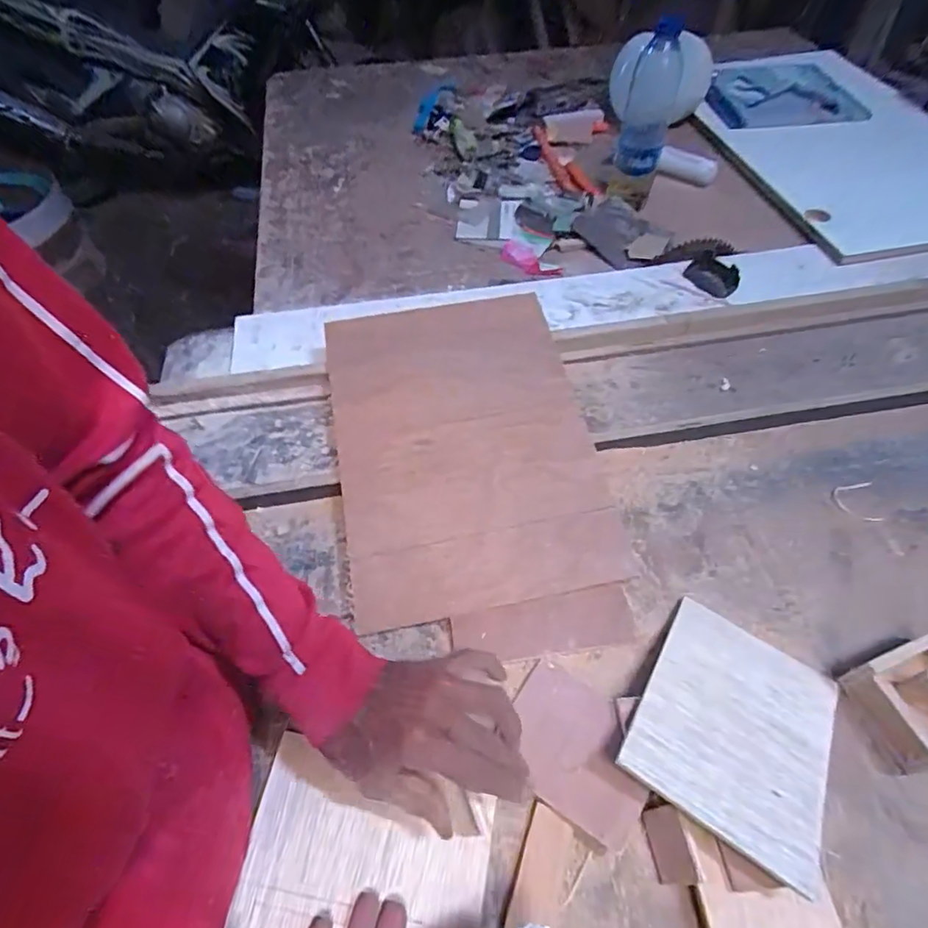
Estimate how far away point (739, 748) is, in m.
0.401
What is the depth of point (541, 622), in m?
0.470
